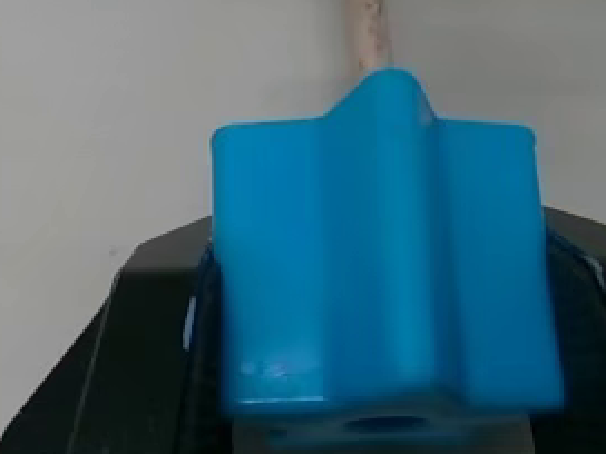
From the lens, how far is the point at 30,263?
0.10m

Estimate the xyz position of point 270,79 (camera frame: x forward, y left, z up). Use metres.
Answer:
(0.114, 0.004, 0.020)

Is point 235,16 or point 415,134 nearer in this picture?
point 415,134

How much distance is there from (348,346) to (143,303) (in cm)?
1.8

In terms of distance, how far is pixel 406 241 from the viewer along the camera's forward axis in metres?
0.07

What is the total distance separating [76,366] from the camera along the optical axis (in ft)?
0.22

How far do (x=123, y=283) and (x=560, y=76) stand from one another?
0.07 metres

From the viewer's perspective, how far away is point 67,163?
110mm

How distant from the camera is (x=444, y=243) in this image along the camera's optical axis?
76 millimetres

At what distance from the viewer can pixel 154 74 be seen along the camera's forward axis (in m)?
0.12

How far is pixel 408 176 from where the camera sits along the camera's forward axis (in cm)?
7.4

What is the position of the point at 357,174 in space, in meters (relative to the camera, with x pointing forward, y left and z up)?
(0.077, -0.005, 0.005)

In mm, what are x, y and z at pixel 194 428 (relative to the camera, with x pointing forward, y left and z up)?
(66, 8, -15)

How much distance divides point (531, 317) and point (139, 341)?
34 mm

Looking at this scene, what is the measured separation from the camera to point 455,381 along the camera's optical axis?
7.2 cm

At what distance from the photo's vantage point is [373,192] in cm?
7.5
